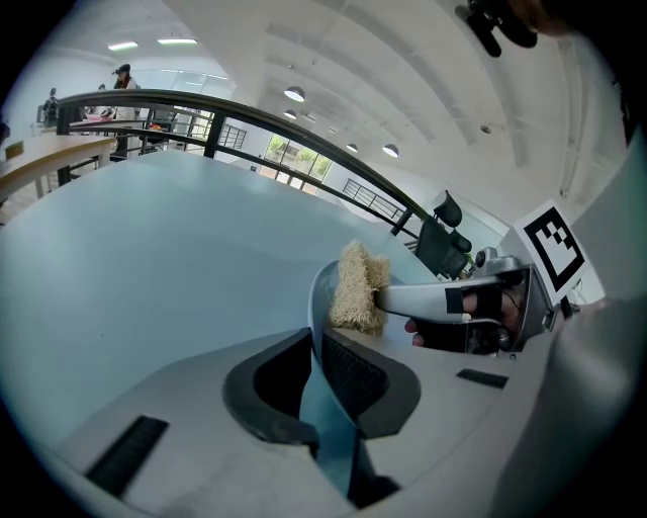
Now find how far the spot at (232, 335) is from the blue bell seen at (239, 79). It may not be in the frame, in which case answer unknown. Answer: unknown
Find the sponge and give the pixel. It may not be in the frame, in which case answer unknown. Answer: (358, 288)
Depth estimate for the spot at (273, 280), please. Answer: 0.170 m
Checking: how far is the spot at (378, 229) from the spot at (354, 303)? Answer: 0.741 m
